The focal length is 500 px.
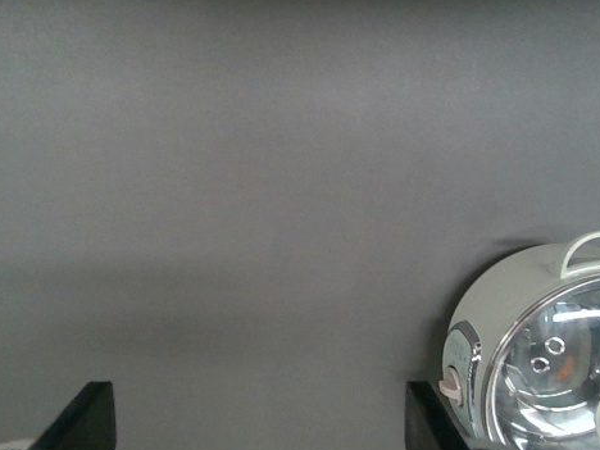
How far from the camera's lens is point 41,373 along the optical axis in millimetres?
604

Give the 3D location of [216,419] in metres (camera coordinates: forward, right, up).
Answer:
(0.616, -0.105, -0.244)

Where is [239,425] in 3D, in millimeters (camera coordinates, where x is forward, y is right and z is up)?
(617, -77, -250)

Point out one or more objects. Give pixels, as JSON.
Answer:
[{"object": "pot", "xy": [572, 369]}]

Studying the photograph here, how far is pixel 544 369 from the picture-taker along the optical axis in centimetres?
47.4

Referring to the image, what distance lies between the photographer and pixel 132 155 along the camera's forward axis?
558 mm

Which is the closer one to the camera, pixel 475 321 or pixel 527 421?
pixel 475 321

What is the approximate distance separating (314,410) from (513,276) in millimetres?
286

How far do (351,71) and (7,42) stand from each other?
38.4cm

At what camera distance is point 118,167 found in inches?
22.05

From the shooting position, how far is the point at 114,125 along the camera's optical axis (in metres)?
0.552

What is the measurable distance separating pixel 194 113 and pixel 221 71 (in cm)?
5.5

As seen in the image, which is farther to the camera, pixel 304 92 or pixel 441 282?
pixel 441 282

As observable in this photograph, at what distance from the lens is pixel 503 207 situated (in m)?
0.572

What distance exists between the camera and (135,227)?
57.3 cm

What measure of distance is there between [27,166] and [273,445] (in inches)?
17.73

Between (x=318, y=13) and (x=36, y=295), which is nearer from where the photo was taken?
(x=318, y=13)

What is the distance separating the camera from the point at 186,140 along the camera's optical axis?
0.556 meters
